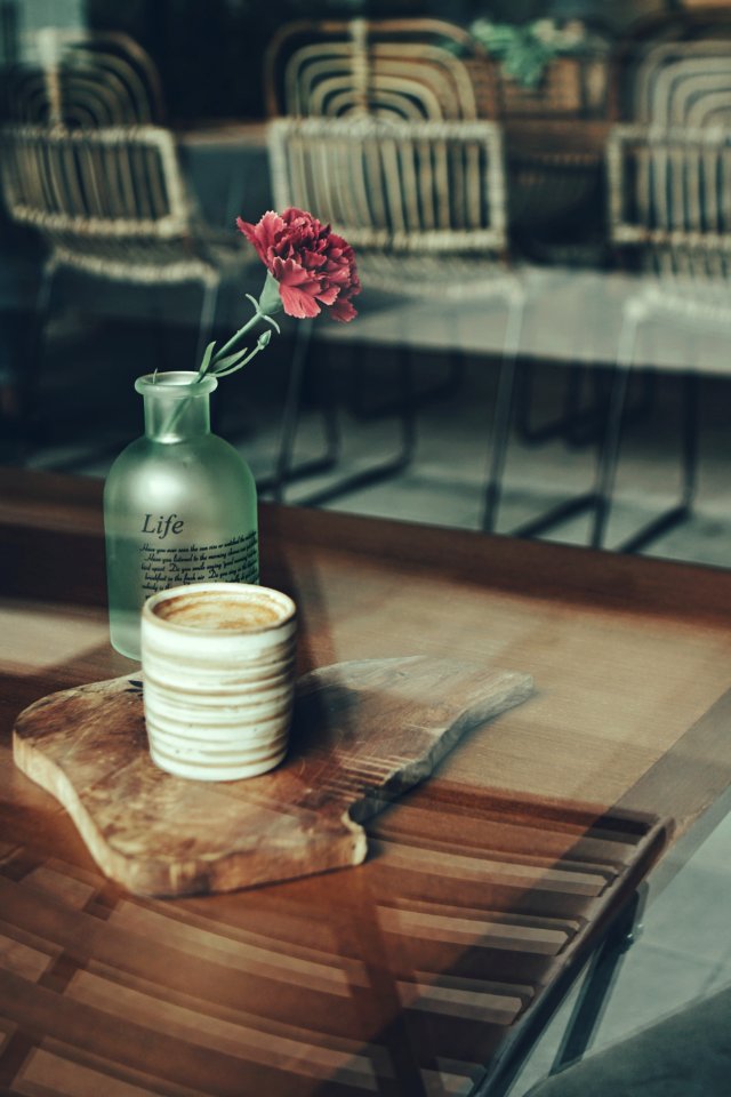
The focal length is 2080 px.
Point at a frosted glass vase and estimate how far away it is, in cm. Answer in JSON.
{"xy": [175, 505], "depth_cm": 116.8}
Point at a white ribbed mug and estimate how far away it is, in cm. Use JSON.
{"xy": [217, 679], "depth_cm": 102.1}
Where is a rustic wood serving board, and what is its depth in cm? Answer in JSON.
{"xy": [270, 808], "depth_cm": 102.3}
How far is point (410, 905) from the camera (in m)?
0.983
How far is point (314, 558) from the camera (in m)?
1.432
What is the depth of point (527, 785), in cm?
108.1
